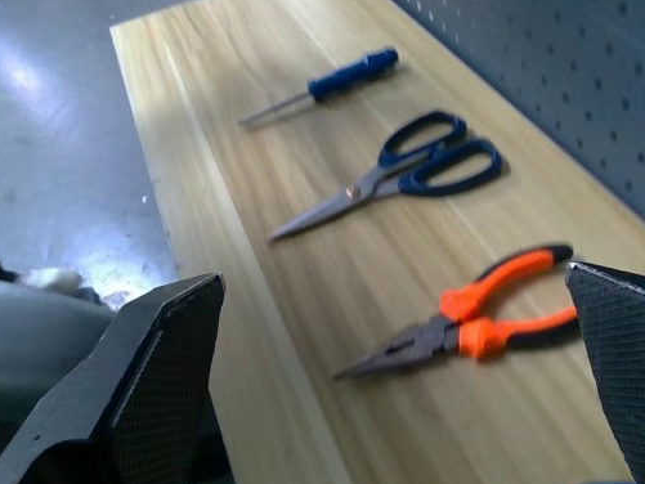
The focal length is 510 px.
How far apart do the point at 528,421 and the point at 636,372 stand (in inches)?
7.79

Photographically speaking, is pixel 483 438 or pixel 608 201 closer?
pixel 483 438

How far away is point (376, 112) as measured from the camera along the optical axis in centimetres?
43.2

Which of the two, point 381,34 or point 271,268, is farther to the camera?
point 381,34

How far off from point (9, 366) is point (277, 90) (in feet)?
1.016

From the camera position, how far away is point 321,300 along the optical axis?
325 mm

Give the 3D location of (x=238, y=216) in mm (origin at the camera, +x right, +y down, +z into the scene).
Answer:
(-62, -19, 384)

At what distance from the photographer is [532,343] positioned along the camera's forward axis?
0.913 feet

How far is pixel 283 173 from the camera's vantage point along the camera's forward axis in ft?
1.331

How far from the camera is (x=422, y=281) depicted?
319 mm

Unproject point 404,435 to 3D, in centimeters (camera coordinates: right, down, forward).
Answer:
(4.3, 10.2, 26.1)

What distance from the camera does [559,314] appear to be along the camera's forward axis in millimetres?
279

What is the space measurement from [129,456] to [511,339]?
0.252m

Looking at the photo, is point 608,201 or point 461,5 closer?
point 608,201

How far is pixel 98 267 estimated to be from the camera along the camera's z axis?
1263 mm

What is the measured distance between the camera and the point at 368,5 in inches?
21.66

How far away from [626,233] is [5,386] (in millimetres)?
412

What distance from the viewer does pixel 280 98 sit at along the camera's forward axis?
0.470m

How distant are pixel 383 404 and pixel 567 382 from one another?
9.9cm

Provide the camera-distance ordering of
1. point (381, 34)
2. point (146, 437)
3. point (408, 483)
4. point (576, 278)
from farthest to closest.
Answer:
1. point (381, 34)
2. point (408, 483)
3. point (576, 278)
4. point (146, 437)

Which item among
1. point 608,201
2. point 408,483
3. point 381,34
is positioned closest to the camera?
point 408,483

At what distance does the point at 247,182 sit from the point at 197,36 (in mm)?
252

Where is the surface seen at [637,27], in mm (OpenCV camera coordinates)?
(175, -119, 272)
